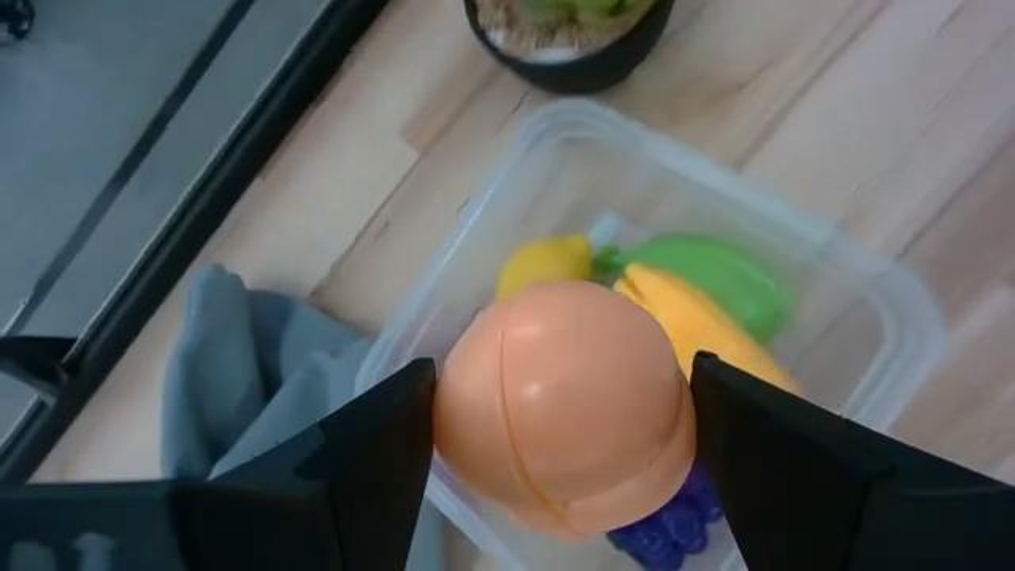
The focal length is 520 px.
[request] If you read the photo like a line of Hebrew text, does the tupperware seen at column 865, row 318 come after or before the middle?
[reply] before
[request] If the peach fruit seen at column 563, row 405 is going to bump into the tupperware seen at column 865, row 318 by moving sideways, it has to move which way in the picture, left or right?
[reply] right
